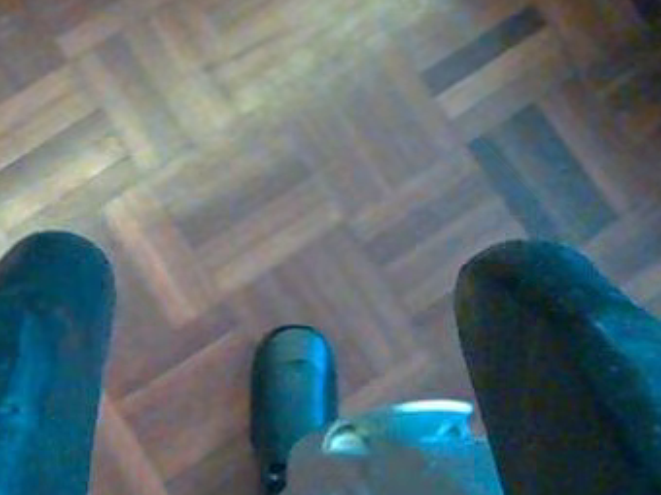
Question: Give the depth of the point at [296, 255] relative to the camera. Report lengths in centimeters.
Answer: 68.0 cm or so.

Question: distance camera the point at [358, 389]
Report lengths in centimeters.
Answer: The depth is 67.7 cm.

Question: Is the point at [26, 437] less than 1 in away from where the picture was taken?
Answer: Nope.

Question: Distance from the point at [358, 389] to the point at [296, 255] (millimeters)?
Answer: It's about 126 mm.

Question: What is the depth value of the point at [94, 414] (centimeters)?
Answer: Close to 8.7 cm.

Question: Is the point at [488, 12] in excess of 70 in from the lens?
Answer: Nope.

